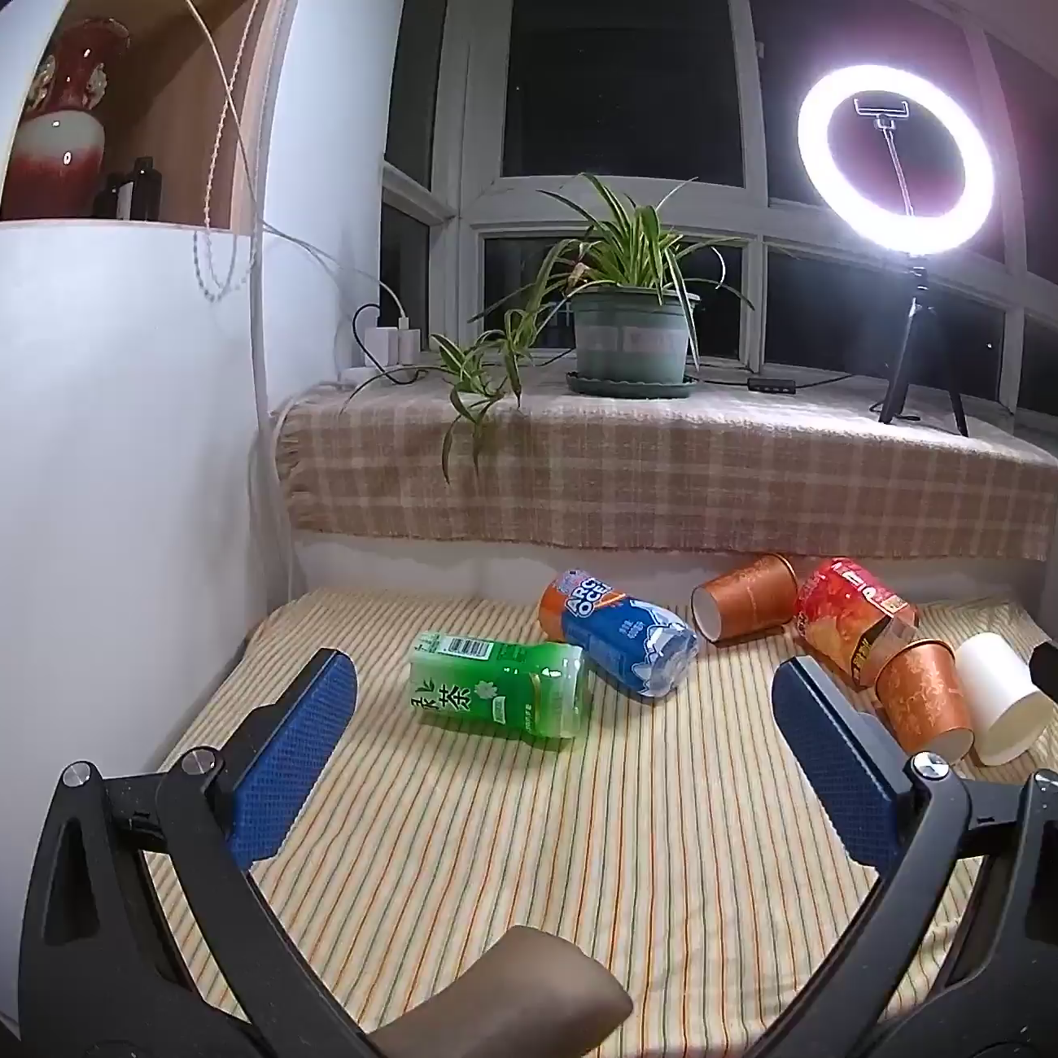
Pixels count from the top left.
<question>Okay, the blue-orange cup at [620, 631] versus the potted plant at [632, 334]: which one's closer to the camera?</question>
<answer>blue-orange cup</answer>
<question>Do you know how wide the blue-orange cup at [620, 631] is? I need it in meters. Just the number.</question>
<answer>0.059</answer>
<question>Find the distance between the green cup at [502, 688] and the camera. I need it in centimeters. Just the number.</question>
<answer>30.9</answer>
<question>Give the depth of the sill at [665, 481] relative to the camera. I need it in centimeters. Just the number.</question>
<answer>45.1</answer>
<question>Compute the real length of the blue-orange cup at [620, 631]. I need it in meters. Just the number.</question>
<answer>0.112</answer>
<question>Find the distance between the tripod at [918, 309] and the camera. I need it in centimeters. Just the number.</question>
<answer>43.9</answer>
